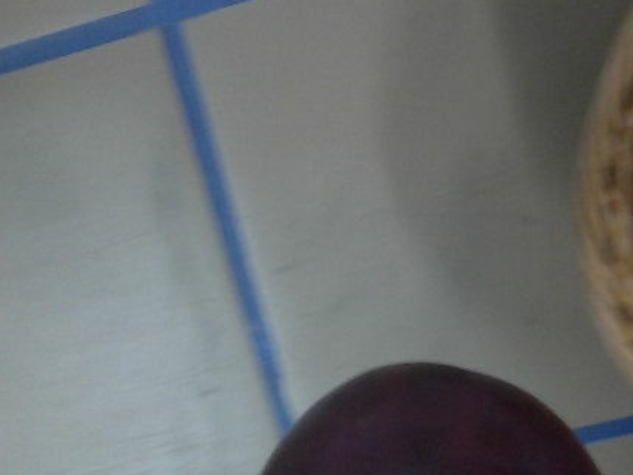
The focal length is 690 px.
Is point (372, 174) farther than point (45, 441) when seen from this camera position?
No

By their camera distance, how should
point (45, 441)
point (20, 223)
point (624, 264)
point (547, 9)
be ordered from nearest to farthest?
1. point (624, 264)
2. point (547, 9)
3. point (20, 223)
4. point (45, 441)

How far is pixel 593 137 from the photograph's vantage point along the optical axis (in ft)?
0.72

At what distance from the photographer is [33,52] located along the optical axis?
29.7 centimetres

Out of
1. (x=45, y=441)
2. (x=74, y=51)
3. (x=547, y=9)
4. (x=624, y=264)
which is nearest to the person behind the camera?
(x=624, y=264)

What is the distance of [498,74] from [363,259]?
0.10 m

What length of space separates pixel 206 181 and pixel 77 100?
0.205ft

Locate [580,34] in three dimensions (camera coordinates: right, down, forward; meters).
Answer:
(0.107, -0.083, 0.276)

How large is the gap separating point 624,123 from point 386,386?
0.12 meters

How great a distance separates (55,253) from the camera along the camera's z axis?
319mm

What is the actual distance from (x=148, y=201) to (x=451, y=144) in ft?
0.44

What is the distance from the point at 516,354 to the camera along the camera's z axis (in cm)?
31.5

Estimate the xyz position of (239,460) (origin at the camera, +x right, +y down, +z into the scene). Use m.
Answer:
(-0.038, 0.110, 0.341)

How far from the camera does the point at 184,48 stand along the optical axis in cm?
29.1

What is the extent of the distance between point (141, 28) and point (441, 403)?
0.693 feet

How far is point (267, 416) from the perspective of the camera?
13.14 inches

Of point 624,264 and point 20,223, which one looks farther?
point 20,223

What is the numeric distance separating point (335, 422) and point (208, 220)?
175 millimetres

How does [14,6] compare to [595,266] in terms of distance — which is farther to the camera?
[14,6]

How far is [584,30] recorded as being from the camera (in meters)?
0.28

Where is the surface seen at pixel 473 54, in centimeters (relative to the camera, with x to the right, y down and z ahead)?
(6.5, -7.5, 28.2)

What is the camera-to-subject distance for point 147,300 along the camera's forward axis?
322mm

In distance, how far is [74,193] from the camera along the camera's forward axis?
1.022ft
